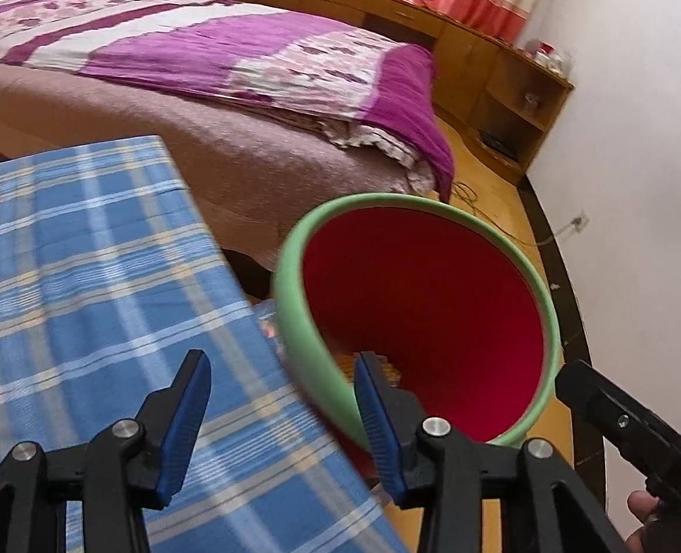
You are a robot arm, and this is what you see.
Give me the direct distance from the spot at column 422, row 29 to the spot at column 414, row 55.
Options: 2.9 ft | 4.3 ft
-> 4.3 ft
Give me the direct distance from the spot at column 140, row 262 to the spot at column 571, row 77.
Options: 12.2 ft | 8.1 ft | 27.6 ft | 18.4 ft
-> 8.1 ft
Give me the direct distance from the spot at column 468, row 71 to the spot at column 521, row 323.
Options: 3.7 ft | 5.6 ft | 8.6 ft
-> 8.6 ft
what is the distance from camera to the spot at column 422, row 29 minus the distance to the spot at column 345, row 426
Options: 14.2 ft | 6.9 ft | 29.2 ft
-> 6.9 ft
